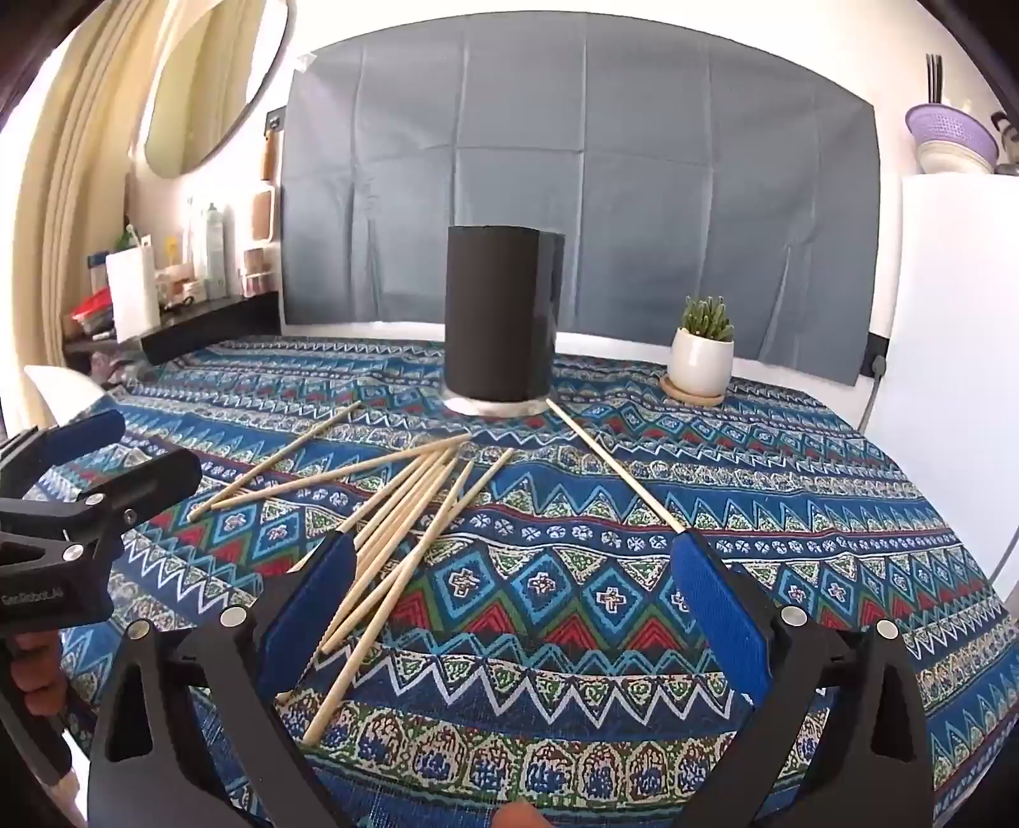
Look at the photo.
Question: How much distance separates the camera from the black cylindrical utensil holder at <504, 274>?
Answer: 29.9 centimetres

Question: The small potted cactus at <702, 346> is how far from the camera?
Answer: 38.4 centimetres

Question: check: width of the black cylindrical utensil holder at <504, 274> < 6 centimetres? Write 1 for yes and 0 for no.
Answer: 0

